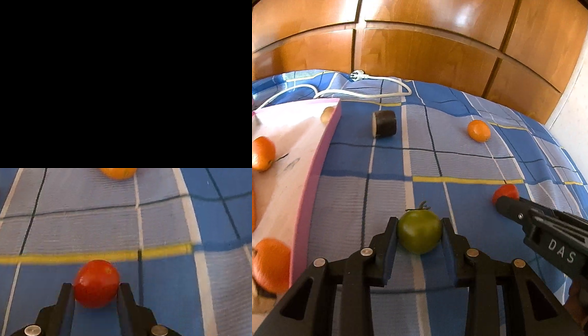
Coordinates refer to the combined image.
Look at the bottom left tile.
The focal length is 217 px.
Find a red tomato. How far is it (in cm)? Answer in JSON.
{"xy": [97, 283], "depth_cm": 11.3}
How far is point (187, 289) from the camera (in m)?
0.12
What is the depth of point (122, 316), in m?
0.10
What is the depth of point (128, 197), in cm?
18.0
